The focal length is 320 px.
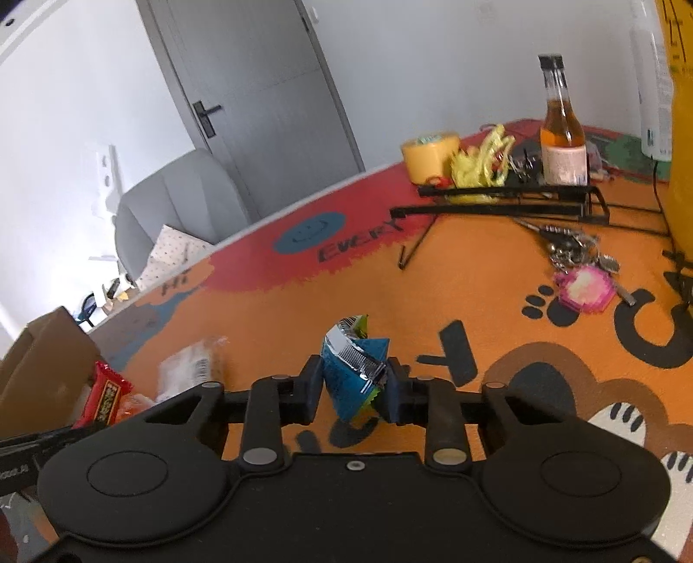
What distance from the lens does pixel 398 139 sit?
1.312 m

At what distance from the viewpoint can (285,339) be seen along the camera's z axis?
0.801ft

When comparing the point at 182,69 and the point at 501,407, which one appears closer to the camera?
the point at 501,407

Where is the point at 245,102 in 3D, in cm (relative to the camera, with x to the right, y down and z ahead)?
(-61.6, -101.8, 151.5)

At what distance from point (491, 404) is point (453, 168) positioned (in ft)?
0.989

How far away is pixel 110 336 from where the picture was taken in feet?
1.211

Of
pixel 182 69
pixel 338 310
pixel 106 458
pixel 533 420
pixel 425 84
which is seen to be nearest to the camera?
pixel 106 458

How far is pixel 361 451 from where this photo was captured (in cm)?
15.2

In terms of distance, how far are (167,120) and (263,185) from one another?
0.712 metres

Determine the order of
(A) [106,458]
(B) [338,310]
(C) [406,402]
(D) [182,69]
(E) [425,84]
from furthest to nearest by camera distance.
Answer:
(D) [182,69]
(E) [425,84]
(B) [338,310]
(C) [406,402]
(A) [106,458]

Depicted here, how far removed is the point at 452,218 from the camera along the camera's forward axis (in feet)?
1.002

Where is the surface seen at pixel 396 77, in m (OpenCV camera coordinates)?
(0.149, -0.783, 1.026)

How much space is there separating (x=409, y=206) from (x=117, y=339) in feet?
1.375

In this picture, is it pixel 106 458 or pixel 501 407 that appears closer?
pixel 106 458

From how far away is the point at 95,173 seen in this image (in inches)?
51.78

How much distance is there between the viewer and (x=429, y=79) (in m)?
0.864

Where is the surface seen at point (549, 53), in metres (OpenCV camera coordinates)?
(0.387, -0.466, 0.434)

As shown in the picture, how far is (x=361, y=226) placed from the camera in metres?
0.354

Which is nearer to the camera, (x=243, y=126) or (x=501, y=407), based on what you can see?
(x=501, y=407)

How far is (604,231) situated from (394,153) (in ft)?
4.398

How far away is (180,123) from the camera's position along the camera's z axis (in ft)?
4.690

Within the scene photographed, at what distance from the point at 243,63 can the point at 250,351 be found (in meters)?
1.803

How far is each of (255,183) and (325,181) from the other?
427 millimetres
